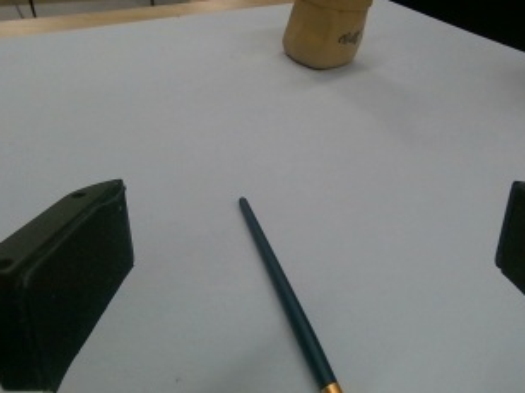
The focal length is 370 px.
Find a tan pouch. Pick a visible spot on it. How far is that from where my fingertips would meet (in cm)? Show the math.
Where the fingertips would meet: at (308, 209), depth ≈ 11.2 cm
Tan pouch: at (324, 29), depth ≈ 35.2 cm
Forward = object depth - fingertip depth = 35.2 - 11.2 = 24.0 cm
Right of the fingertips ≈ 3.8 cm
Down from the fingertips ≈ -15.7 cm
Straight-line distance = sqrt(forward^2 + right^2 + down^2) = sqrt(24.0^2 + 3.8^2 + (-15.7)^2) = 28.9 cm
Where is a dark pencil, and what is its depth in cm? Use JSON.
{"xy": [322, 371], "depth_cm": 14.5}
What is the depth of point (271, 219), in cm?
21.2
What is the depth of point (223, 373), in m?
0.145
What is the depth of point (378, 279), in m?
0.191
